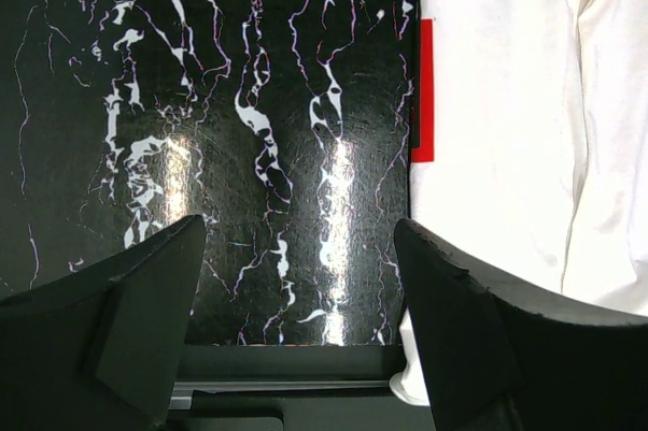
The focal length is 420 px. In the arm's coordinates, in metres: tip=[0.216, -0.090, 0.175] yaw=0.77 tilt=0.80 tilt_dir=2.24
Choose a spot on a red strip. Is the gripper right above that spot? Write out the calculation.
Red strip: pixel (423, 76)
Spot straight below the gripper: (278, 187)
Gap right in the image: about 0.105 m
Gap up in the image: about 0.082 m
Image right, in the arm's axes = (cos(yaw), sin(yaw)) = (cos(0.77), sin(0.77)) = (0.718, 0.696)
Image up, in the arm's axes = (-sin(yaw), cos(yaw)) = (-0.696, 0.718)
Move = gap right * image right + gap up * image up = 0.105 * (0.718, 0.696) + 0.082 * (-0.696, 0.718) = (0.018, 0.132) m
Goal = tip + move = (0.216, -0.090) + (0.018, 0.132) = (0.234, 0.042) m
Distance to move = sqrt(0.018^2 + 0.132^2) = 0.133 m
Lined up (within 0.02 m)? 0.133 >= 0.02, so no
